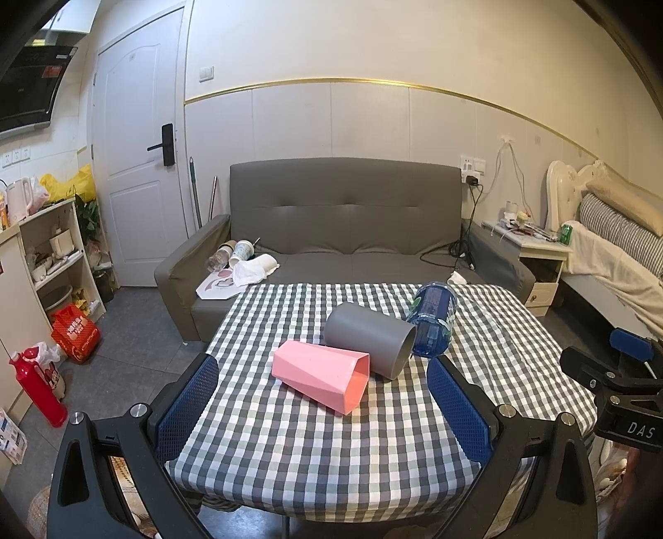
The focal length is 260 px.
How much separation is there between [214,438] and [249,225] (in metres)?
1.110

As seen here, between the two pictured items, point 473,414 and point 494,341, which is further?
point 494,341

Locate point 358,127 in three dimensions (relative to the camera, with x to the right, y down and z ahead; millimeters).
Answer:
(178, -777, 1083)

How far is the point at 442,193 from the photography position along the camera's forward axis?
3.623ft

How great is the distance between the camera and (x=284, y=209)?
1173 mm

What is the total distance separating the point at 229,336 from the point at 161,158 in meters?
1.396

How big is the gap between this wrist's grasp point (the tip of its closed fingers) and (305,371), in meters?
0.130

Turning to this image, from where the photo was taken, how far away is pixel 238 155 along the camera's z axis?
45.73 inches

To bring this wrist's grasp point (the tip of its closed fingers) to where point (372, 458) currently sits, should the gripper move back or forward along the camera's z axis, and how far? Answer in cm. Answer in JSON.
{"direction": "forward", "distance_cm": 6.9}

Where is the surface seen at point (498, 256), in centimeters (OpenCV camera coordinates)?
(72.3, -11.6, 86.1)

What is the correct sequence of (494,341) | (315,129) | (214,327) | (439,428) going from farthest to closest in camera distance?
(315,129) > (214,327) > (494,341) > (439,428)

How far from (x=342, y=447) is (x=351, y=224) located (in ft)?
3.487

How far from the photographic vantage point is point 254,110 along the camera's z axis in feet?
3.441

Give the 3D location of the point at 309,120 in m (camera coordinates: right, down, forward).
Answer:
(-0.064, -0.811, 1.076)

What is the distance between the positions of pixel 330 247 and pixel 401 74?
100.4 centimetres

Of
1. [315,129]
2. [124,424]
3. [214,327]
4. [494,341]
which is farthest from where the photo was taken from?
[315,129]

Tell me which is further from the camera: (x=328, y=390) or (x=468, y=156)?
(x=468, y=156)

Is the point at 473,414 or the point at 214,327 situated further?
the point at 214,327

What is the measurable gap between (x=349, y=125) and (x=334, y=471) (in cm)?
131.6

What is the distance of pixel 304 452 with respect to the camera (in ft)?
0.688

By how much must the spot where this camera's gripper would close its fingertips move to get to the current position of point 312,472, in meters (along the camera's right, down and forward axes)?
(-0.009, 0.139, 0.059)

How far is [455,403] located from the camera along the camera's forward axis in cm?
7.9

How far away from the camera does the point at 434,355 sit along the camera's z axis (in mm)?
310

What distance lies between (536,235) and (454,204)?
532 mm

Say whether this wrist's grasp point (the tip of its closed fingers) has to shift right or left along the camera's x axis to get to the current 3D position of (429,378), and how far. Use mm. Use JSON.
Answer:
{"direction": "right", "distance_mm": 50}

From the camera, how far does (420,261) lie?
1105mm

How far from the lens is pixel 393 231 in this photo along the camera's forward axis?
3.839 ft
